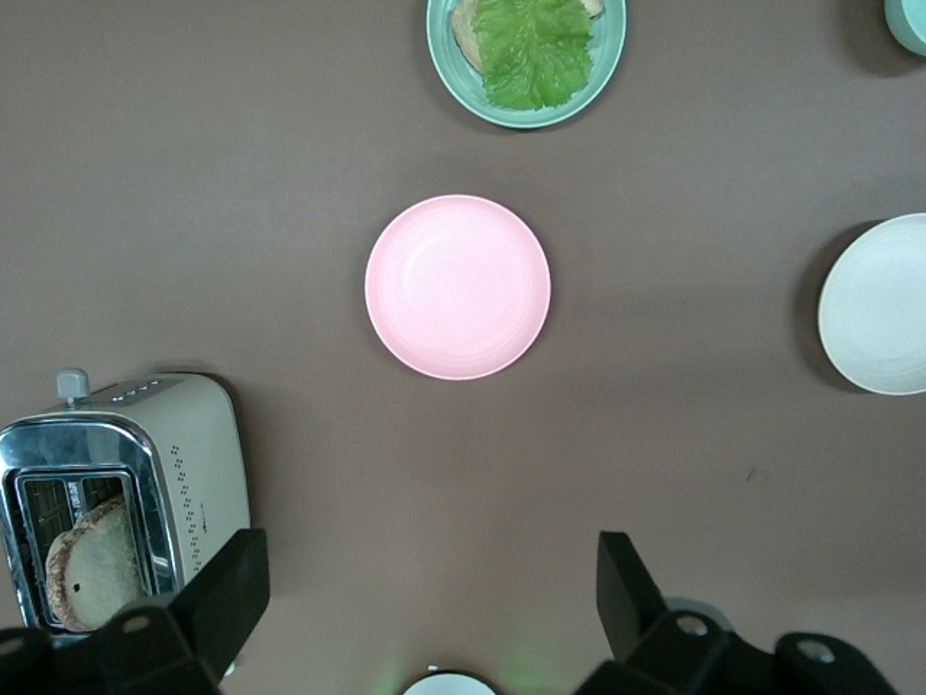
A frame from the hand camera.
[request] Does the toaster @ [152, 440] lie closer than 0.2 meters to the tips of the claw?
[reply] no
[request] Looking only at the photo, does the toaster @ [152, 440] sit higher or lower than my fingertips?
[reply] higher
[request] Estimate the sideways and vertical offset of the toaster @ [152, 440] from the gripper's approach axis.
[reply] left 0.268 meters; down 0.043 meters
